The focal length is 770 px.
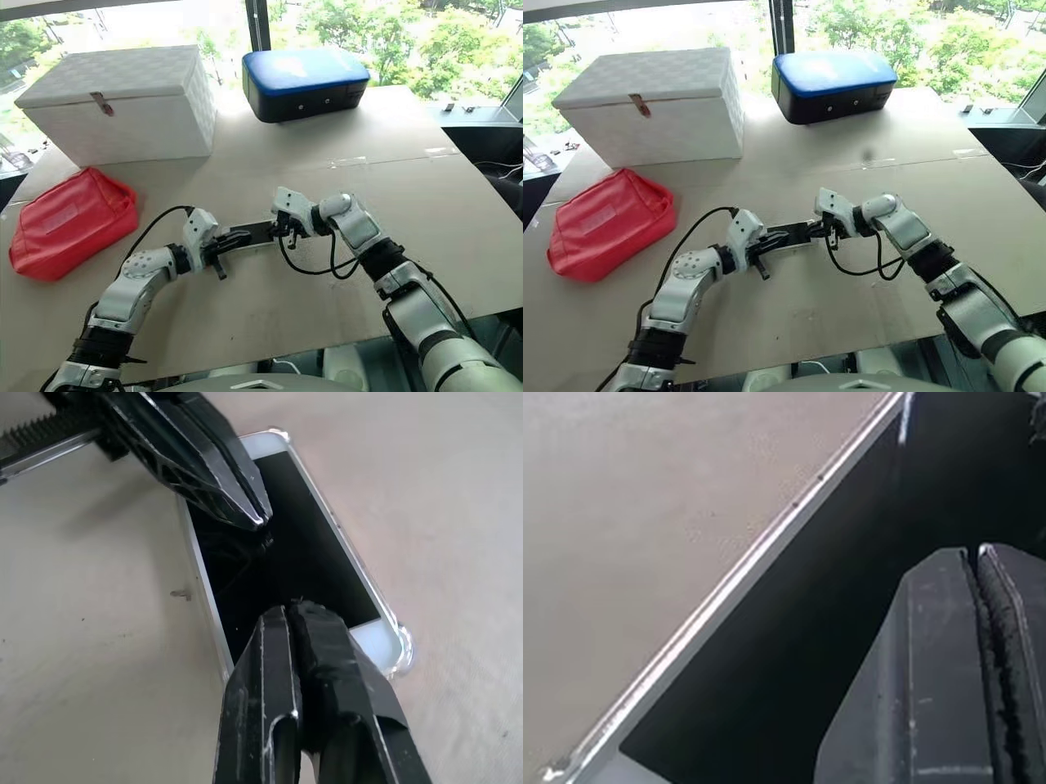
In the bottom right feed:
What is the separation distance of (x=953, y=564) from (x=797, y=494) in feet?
0.179

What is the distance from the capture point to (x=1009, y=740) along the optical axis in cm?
6.1

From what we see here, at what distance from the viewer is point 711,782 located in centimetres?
10.4

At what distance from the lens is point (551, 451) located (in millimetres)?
144

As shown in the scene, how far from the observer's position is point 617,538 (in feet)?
0.435

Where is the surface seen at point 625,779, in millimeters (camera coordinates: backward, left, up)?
(-104, 20, -24)

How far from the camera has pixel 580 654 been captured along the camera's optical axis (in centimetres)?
12.1

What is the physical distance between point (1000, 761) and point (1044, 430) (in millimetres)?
68

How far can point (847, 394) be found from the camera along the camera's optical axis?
152 mm

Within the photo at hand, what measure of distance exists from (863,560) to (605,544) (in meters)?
0.043

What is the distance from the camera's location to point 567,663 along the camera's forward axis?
0.392ft

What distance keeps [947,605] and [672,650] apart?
2.00 inches

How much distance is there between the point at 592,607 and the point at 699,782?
0.036 metres

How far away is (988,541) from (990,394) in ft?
0.120

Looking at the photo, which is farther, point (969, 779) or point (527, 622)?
point (527, 622)

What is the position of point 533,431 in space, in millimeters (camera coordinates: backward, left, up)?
(-146, 45, 29)

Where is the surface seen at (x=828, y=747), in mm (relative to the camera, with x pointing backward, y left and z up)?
(-68, -4, -14)

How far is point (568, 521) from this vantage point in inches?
5.32

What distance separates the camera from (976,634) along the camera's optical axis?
0.232 feet
